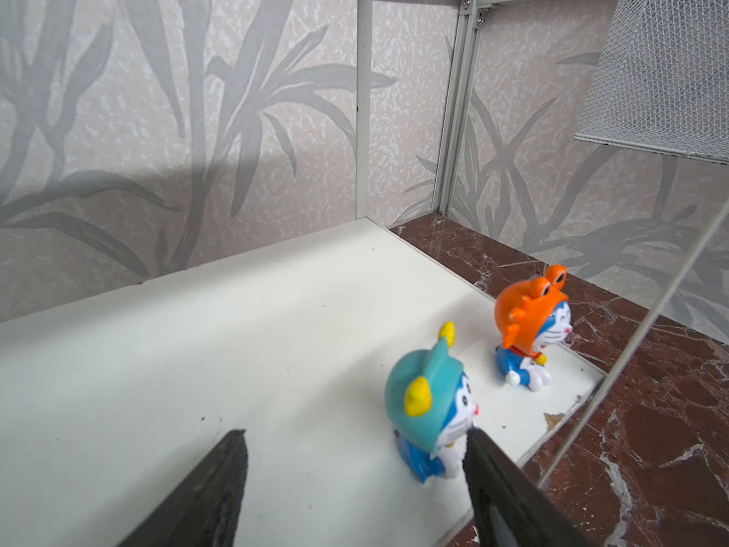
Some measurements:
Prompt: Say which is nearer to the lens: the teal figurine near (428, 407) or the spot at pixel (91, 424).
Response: teal figurine near (428, 407)

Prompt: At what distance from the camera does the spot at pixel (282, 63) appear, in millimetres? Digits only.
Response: 417

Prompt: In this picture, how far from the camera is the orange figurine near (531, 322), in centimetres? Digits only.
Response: 12.1

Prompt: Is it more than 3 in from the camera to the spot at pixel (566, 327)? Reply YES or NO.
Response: YES.

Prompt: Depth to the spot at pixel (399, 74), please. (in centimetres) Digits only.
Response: 54.2

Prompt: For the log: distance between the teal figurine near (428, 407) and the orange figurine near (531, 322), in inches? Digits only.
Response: 2.2

